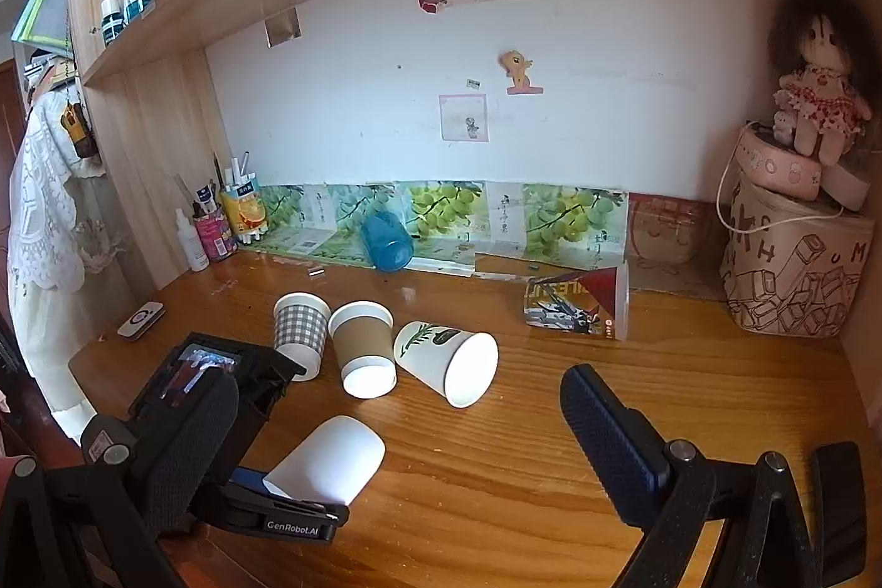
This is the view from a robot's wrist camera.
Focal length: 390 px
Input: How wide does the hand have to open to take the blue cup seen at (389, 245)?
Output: 6.5 cm.
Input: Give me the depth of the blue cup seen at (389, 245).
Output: 55.7 cm.
